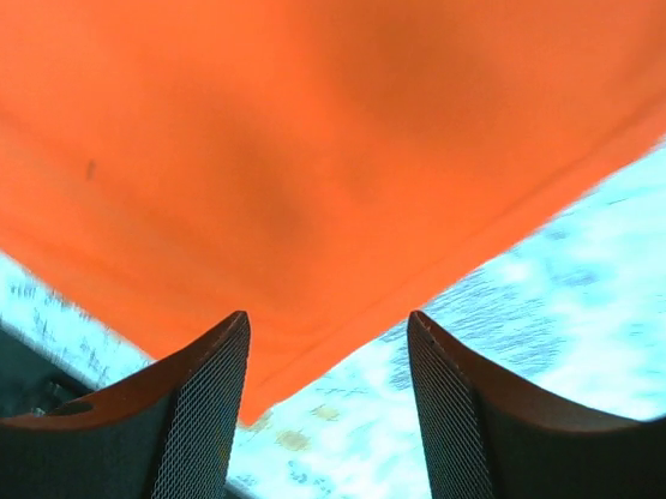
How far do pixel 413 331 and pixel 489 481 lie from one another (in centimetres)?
7.0

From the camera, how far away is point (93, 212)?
242 millimetres

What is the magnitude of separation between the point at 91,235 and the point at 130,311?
51 millimetres

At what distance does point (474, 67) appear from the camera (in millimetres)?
189

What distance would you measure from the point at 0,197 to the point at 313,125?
0.558ft

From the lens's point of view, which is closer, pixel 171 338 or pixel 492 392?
pixel 492 392

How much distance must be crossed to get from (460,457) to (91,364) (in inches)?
11.14

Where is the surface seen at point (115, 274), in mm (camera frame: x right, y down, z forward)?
(-121, 14, 261)

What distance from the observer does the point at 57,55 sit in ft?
0.665

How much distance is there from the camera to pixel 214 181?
0.226 meters

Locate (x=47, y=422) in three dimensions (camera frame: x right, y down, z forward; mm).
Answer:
(-37, 23, 60)

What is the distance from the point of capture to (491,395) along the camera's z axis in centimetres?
8.1

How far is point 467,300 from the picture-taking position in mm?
248

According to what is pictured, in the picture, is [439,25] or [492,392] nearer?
[492,392]

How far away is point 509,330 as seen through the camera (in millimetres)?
255

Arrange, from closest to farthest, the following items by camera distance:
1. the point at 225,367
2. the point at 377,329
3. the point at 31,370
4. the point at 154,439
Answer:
1. the point at 154,439
2. the point at 225,367
3. the point at 377,329
4. the point at 31,370

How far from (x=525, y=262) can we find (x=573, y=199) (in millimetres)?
37

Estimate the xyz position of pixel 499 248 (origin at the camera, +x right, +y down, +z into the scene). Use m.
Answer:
(0.081, 0.000, 0.230)

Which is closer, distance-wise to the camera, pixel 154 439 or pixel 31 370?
pixel 154 439

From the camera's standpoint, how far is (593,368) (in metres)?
0.263

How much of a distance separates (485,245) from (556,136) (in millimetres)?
58

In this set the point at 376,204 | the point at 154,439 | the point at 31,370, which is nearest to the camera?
the point at 154,439

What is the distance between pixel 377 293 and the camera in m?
0.251
